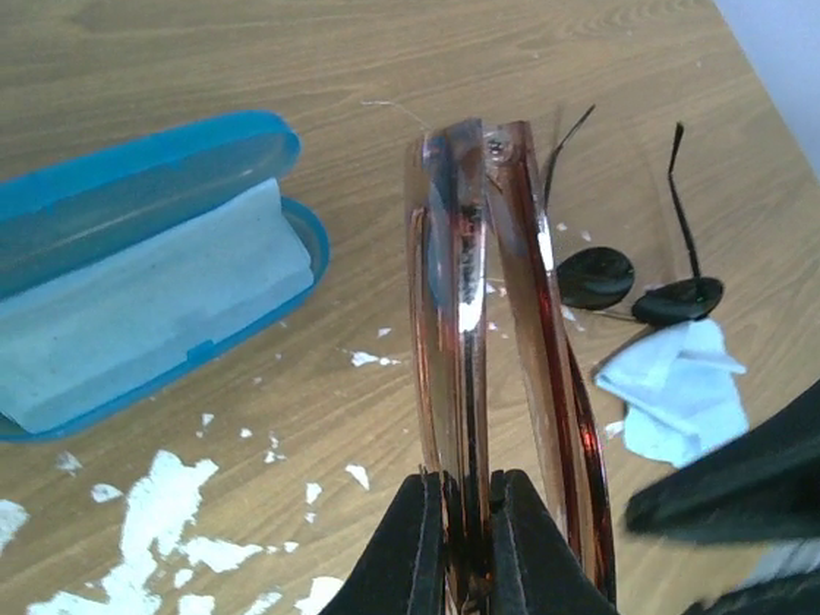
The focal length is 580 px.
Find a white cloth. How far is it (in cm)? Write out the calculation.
Location: (106, 327)
Edges: (118, 253), (170, 368)
Apparent span = √((170 − 118)² + (368 − 253)²) = 126 px
True span ≈ 5.3 cm
Distance = focal length × true span / apparent span = 580 × 5.3 / 126 = 24.4 cm
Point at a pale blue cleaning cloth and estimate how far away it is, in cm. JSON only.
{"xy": [675, 377], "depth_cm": 39.8}
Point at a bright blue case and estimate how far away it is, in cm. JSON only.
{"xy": [79, 210], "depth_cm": 19.9}
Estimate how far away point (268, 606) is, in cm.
25.0
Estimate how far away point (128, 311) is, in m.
0.25
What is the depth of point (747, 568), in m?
0.39
